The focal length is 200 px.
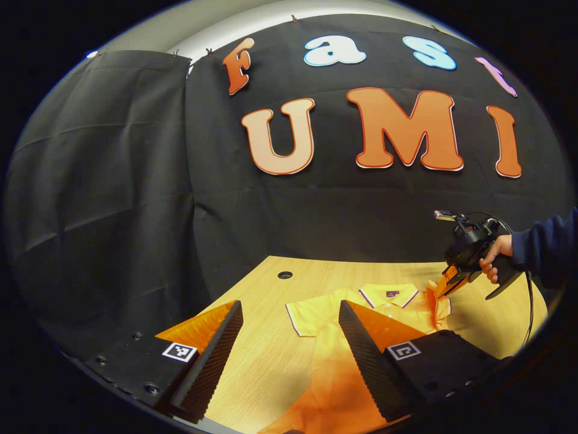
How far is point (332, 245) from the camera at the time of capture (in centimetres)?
72.8

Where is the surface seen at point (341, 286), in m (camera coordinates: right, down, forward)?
(0.168, 0.253, 0.565)

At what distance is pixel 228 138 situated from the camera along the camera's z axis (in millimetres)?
730

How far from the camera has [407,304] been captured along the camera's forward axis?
15.70 inches

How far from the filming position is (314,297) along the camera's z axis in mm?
524

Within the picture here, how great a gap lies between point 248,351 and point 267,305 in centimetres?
18.7

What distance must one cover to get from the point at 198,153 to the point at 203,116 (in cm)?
19.8

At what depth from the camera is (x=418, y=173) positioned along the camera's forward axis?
505mm

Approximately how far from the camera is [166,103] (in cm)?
55.7

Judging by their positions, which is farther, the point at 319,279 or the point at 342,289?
the point at 319,279

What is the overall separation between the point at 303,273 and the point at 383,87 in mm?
808

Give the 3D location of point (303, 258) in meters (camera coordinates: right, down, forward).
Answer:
(0.061, 0.202, 0.811)

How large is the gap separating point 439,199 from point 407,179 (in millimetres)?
137

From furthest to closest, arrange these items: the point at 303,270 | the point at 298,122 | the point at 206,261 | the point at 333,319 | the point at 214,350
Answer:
the point at 206,261
the point at 303,270
the point at 298,122
the point at 333,319
the point at 214,350

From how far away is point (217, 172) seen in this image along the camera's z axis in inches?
29.47

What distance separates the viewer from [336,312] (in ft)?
1.445

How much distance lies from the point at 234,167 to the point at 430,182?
2.449 feet

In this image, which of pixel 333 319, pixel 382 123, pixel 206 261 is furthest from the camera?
pixel 206 261

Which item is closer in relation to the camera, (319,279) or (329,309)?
(329,309)

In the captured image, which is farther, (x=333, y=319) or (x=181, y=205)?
(x=181, y=205)

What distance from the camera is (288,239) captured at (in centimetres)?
80.6

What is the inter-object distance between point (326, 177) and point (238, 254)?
553 millimetres

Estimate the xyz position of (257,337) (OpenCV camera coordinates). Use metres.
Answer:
(-0.073, 0.322, 0.368)
